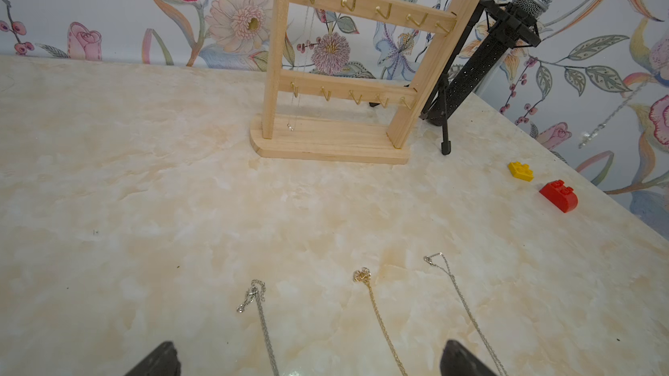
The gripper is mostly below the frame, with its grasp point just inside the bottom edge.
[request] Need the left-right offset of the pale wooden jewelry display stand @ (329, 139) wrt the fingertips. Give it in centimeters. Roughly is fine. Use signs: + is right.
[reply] 3
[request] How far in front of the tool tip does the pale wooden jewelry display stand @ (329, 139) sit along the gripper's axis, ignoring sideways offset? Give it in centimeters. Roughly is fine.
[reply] 34
